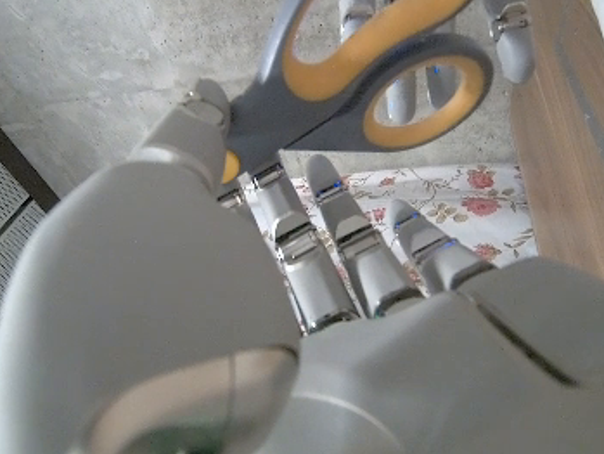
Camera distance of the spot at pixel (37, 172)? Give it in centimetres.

138.4 cm

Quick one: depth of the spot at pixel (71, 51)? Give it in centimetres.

99.5 cm

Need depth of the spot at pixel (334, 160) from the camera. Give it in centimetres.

103.2 cm

